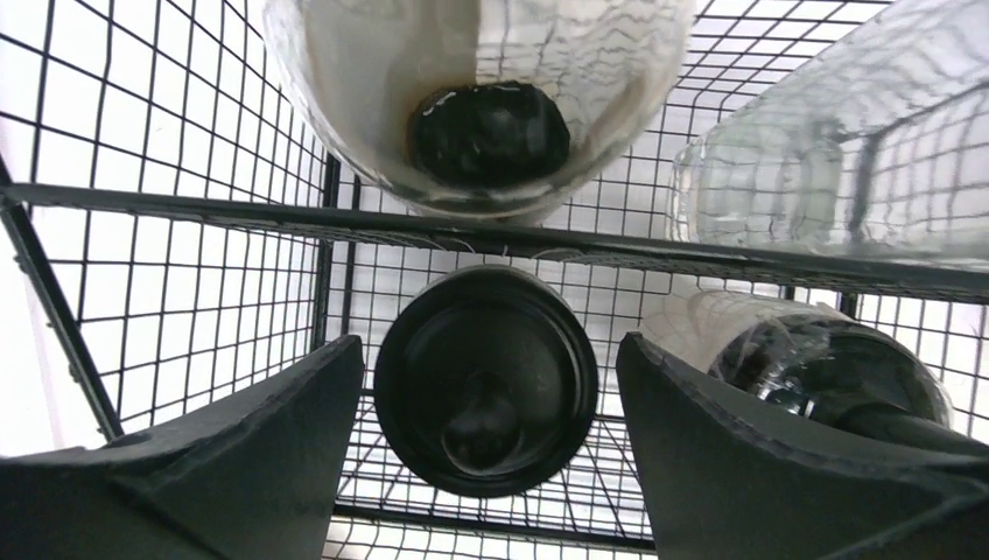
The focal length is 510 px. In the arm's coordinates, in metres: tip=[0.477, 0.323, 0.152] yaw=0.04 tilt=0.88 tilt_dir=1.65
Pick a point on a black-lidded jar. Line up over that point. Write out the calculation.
Black-lidded jar: at (485, 368)
Spot straight below the gripper: (490, 344)
Error right in the picture: about 0.000 m
Error up in the picture: about -0.004 m
Picture right, in the arm's axes = (cos(yaw), sin(yaw)) = (cos(0.04), sin(0.04)) = (0.999, 0.040)
Picture up, in the arm's axes = (-sin(yaw), cos(yaw)) = (-0.040, 0.999)
Move = error right * picture right + error up * picture up = 0.000 * (0.999, 0.040) + (-0.004) * (-0.040, 0.999) = (0.000, -0.004) m
Goal = tip + move = (0.477, 0.323) + (0.000, -0.004) = (0.477, 0.319) m
Distance to move = sqrt(0.000^2 + (-0.004)^2) = 0.004 m
Lined up already (within 0.02 m)? 0.004 < 0.02, so yes
